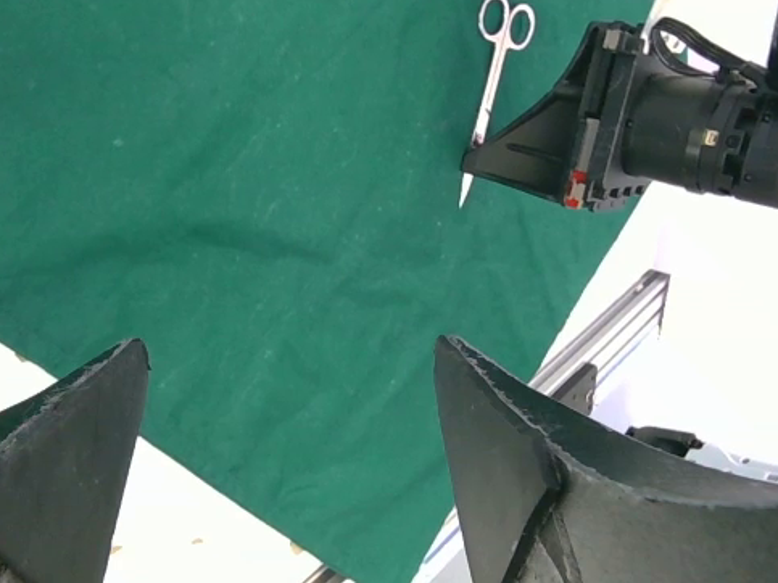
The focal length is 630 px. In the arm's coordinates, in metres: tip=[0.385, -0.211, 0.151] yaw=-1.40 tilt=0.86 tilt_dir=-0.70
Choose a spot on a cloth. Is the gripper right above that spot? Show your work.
Cloth: at (124, 90)
Spot straight below the gripper: (73, 219)
Error right in the image ≈ 0.026 m
Error up in the image ≈ 0.046 m
Image right, in the arm's axes = (cos(yaw), sin(yaw)) = (cos(-1.40), sin(-1.40)) = (0.170, -0.985)
Image up, in the arm's axes = (-sin(yaw), cos(yaw)) = (0.985, 0.170)
Move = error right × image right + error up × image up = 0.026 × (0.170, -0.985) + 0.046 × (0.985, 0.170) = (0.050, -0.018) m
New position = tip + move = (0.385, -0.211) + (0.050, -0.018) = (0.435, -0.229) m
Distance to move = √(0.050² + (-0.018)²) = 0.053 m
Lined up (within 0.02 m)? 0.053 ≥ 0.02, so no
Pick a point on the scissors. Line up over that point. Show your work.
Scissors: at (496, 74)
Spot straight below the gripper: (73, 219)
Error right in the image ≈ 0.284 m
Error up in the image ≈ 0.041 m
Image right, in the arm's axes = (cos(yaw), sin(yaw)) = (cos(-1.40), sin(-1.40)) = (0.170, -0.985)
Image up, in the arm's axes = (-sin(yaw), cos(yaw)) = (0.985, 0.170)
Move = error right × image right + error up × image up = 0.284 × (0.170, -0.985) + 0.041 × (0.985, 0.170) = (0.089, -0.273) m
New position = tip + move = (0.385, -0.211) + (0.089, -0.273) = (0.474, -0.484) m
Distance to move = √(0.089² + (-0.273)²) = 0.287 m
Lined up already (within 0.02 m)? 0.287 ≥ 0.02, so no
